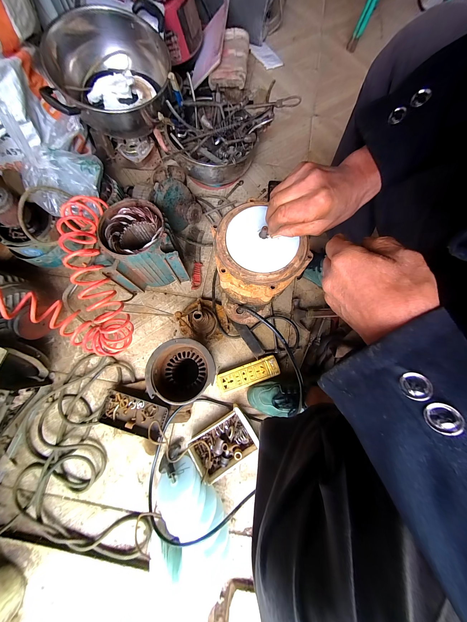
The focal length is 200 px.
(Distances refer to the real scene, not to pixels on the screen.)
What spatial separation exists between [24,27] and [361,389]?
3.474 ft

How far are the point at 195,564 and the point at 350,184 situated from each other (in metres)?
0.911

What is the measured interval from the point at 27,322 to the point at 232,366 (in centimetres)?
57.0

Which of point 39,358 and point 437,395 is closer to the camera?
point 437,395

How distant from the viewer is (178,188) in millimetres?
627

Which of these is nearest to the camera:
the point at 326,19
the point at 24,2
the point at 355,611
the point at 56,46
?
the point at 355,611

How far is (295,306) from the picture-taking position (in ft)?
2.127

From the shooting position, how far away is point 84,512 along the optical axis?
53.7cm

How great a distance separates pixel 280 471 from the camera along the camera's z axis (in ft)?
0.843

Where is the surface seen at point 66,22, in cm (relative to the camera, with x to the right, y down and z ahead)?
(-48.4, -83.8, 58.5)

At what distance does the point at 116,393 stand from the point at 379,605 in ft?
2.051

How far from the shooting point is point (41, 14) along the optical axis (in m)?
0.582

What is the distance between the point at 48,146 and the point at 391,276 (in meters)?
0.843

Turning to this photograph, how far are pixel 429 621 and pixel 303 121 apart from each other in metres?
1.281

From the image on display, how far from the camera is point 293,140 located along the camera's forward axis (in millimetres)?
855

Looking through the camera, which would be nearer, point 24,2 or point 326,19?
point 24,2

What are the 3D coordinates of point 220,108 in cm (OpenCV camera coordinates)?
(-4.4, -70.4, 70.2)

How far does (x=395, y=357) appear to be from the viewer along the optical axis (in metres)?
0.146

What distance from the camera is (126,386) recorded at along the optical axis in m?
0.588

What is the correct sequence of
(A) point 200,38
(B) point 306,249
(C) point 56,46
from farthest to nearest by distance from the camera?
(A) point 200,38 → (C) point 56,46 → (B) point 306,249

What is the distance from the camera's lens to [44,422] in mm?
584

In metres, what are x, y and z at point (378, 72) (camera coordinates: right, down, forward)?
(0.206, -0.338, 0.287)

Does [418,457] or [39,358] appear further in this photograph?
[39,358]
